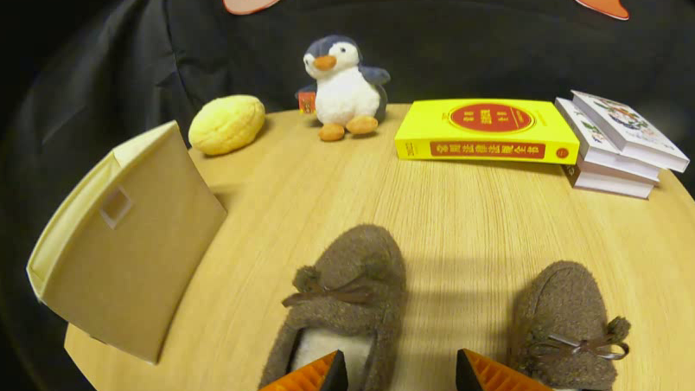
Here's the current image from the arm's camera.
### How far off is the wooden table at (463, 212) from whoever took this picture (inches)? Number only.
12.3

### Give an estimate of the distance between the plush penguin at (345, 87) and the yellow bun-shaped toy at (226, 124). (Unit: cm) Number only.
24.3

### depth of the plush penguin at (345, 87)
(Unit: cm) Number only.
46.4

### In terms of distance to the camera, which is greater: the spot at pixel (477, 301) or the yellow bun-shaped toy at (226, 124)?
yellow bun-shaped toy at (226, 124)

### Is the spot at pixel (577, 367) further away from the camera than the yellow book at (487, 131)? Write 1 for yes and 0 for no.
0

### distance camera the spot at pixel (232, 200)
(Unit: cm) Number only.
42.4

